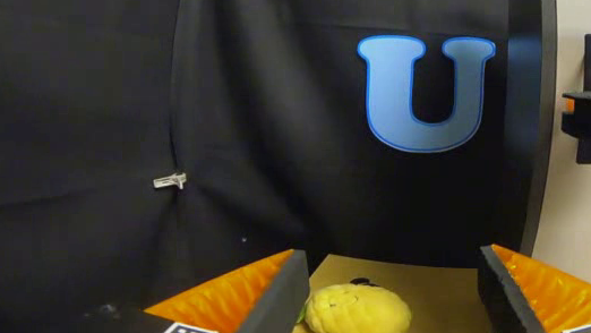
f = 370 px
sensor-to-spot at pixel (176,306) distance (centimeters) = 11.5
farther from viewpoint the spot at pixel (315,310) vs the spot at pixel (215,120) = spot at pixel (215,120)
camera depth of the spot at pixel (274,13) (centimeters) = 81.1
camera-to-spot at pixel (139,233) distance (centimeters) = 85.2
distance the spot at pixel (139,233) to the spot at pixel (395,265) (centimeters) = 65.0
measured depth of the spot at pixel (166,87) (centimeters) = 87.9
